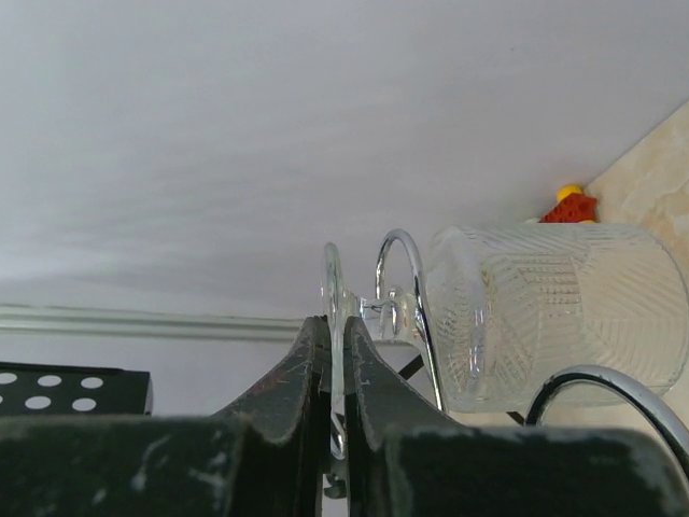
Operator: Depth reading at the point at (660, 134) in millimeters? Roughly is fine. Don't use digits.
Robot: Four hundred thirty-eight millimetres
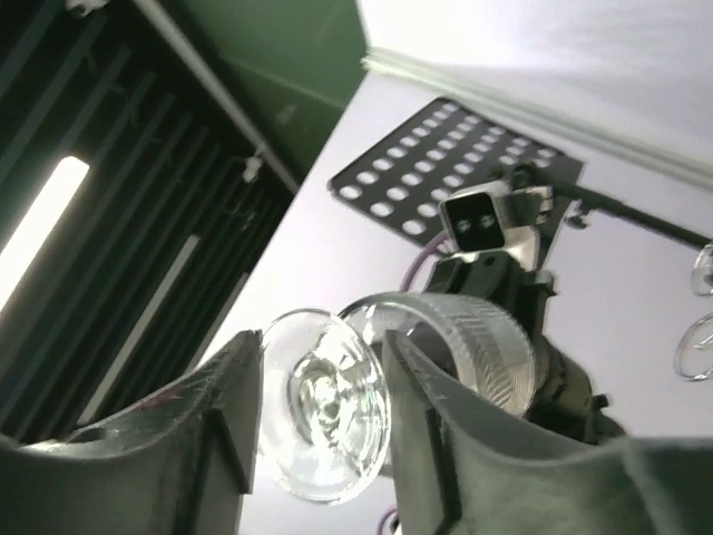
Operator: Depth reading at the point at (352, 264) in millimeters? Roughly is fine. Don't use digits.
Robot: Nine hundred forty-four millimetres
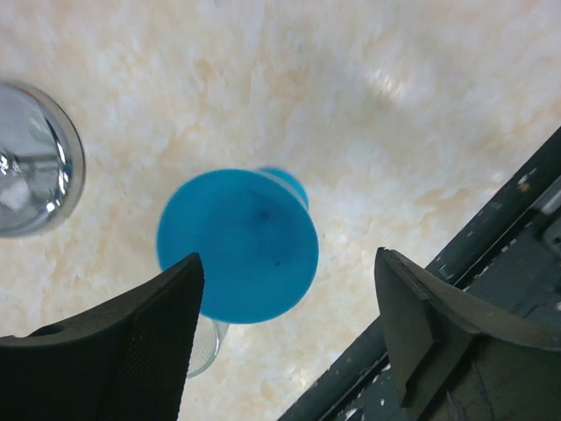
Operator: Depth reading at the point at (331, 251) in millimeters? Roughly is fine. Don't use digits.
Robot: Three hundred sixty-one millimetres
